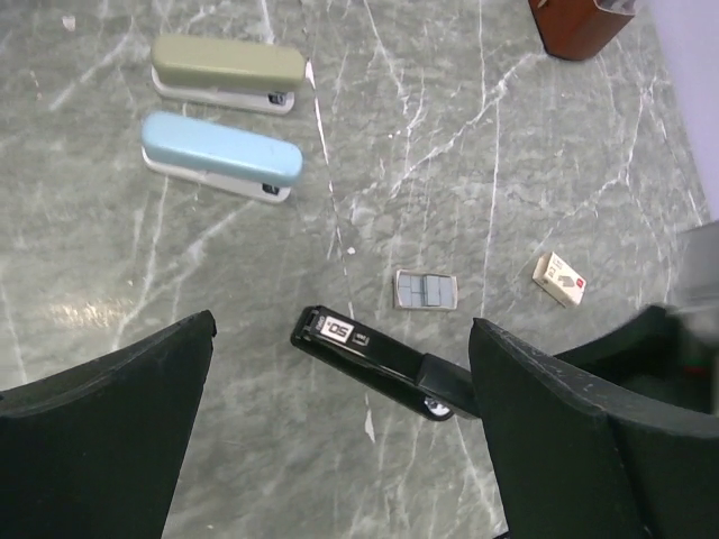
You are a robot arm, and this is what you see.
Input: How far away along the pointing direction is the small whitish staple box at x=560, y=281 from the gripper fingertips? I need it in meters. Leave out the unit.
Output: 0.195
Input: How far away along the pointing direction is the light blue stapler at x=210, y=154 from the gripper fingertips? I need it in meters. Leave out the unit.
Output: 0.158
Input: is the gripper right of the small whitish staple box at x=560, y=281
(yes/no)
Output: No
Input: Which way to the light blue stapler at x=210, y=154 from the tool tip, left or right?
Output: left
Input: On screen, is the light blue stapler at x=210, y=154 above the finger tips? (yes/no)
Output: Yes
